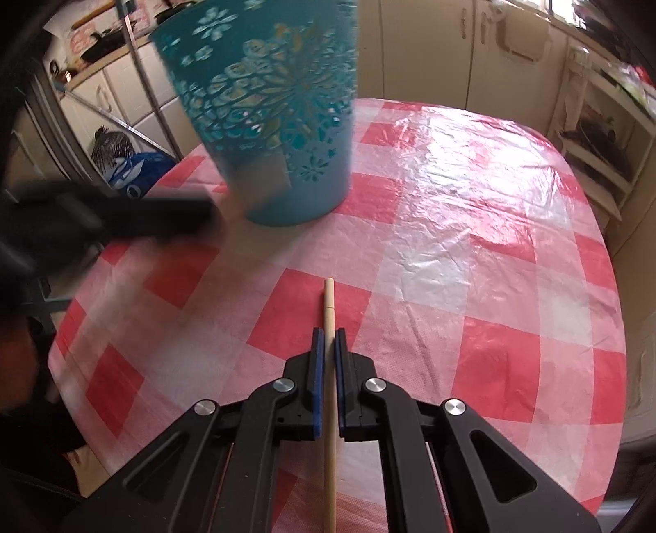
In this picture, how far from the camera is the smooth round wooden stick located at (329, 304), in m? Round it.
0.16 meters
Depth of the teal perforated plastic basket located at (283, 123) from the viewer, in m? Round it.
0.13 meters
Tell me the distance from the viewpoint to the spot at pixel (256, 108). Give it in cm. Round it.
11 centimeters
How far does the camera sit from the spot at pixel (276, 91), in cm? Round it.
11 centimeters
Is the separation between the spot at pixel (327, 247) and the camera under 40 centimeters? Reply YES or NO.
YES
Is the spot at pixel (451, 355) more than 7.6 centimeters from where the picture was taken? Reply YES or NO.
YES
